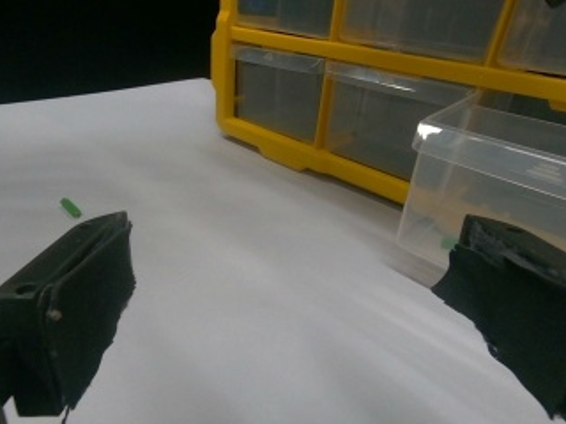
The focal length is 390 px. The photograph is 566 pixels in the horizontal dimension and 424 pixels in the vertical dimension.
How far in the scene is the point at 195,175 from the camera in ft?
1.17

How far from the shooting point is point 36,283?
0.207 feet

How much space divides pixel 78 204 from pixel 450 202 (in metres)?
0.27

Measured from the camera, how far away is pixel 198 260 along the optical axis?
0.25 meters

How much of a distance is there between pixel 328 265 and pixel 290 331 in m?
0.06

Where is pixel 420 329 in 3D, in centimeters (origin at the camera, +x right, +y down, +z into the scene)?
(7.5, 6.4, 21.7)

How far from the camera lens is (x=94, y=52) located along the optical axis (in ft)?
1.85

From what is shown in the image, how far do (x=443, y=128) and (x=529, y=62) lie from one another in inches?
4.06

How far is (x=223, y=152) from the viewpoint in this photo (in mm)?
408

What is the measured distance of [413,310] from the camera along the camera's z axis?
23.0cm

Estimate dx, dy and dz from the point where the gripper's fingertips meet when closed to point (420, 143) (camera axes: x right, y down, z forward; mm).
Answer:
(67, -40, 83)

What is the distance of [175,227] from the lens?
0.28 m

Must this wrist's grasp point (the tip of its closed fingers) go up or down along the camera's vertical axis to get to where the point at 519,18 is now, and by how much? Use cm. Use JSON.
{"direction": "up", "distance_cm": 12.2}

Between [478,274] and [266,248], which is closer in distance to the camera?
[478,274]

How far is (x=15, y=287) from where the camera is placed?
62 mm

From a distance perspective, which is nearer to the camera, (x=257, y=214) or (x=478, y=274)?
(x=478, y=274)

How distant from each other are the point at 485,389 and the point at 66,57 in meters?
0.63

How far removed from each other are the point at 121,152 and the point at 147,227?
149 millimetres

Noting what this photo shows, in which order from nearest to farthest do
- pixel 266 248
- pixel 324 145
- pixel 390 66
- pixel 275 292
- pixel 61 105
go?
1. pixel 275 292
2. pixel 266 248
3. pixel 390 66
4. pixel 324 145
5. pixel 61 105

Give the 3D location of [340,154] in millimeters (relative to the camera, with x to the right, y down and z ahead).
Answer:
(52, -53, 358)

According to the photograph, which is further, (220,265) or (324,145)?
(324,145)

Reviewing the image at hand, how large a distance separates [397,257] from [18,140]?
1.326 ft

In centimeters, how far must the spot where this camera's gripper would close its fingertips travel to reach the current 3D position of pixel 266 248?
15.8

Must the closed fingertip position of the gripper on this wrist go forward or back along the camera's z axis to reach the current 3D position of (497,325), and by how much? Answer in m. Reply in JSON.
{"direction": "back", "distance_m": 0.039}

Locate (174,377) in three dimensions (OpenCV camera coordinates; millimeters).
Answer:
(-51, 77, 175)

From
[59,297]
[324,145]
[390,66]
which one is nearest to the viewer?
[59,297]

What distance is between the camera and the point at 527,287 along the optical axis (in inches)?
2.64
